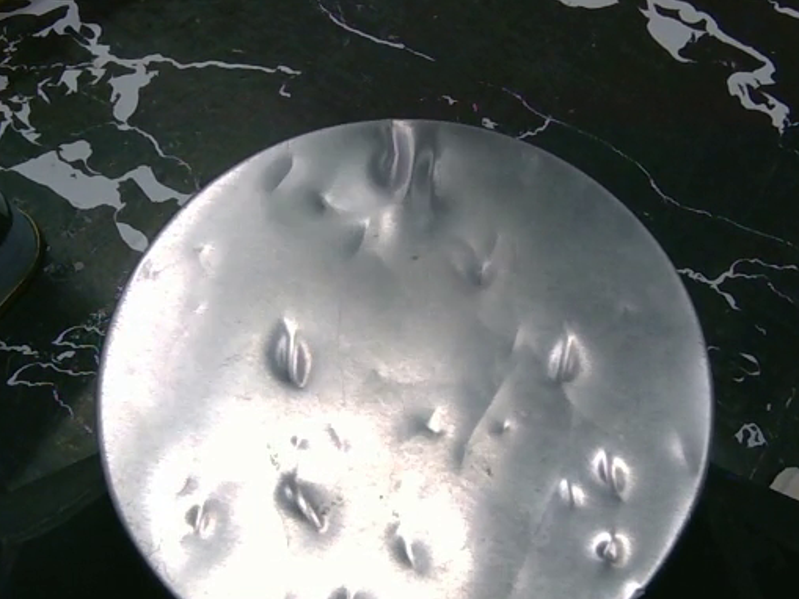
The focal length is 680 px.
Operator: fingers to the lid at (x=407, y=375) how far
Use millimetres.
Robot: 62
